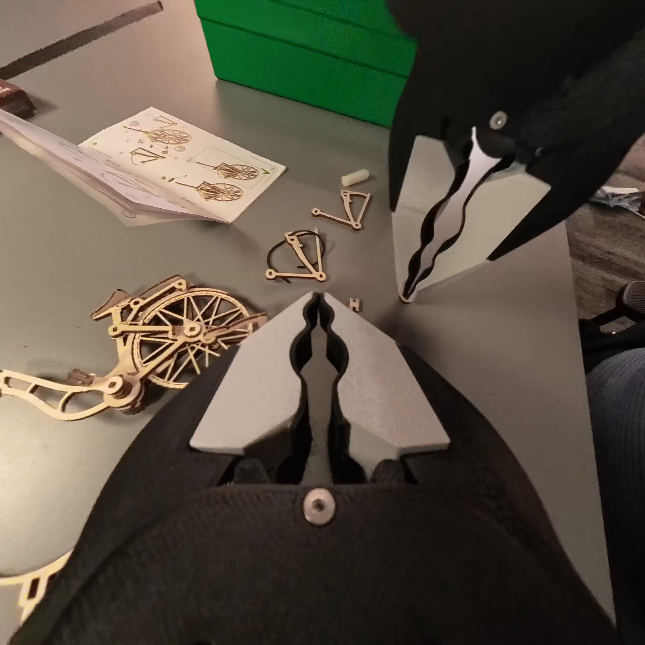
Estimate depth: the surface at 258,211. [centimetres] Around 23.3 centimetres.
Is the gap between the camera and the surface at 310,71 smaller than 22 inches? Yes.
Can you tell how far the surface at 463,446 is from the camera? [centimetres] 6.5 centimetres, roughly.
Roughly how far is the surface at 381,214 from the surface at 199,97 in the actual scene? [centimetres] Somewhere around 24.8 centimetres.
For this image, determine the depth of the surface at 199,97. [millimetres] It's about 301 millimetres away.
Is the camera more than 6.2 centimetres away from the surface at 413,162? Yes.
